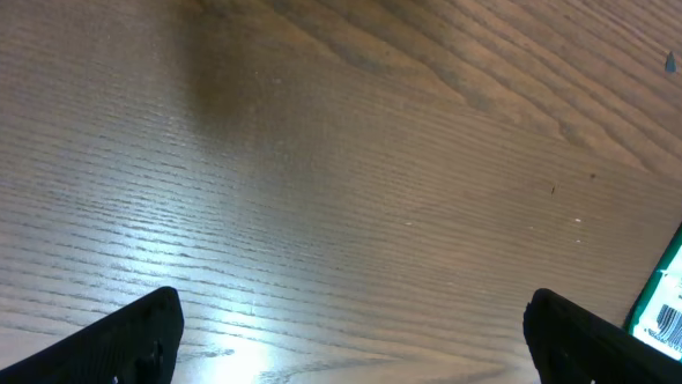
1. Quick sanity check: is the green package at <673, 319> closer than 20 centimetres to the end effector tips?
Nope
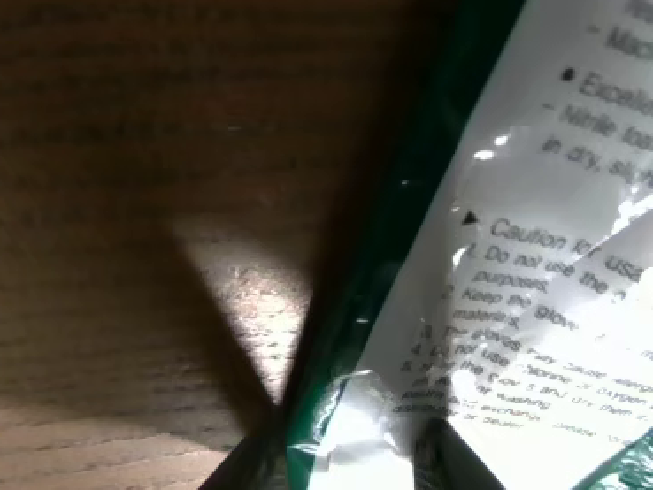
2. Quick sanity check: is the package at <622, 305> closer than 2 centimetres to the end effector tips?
Nope
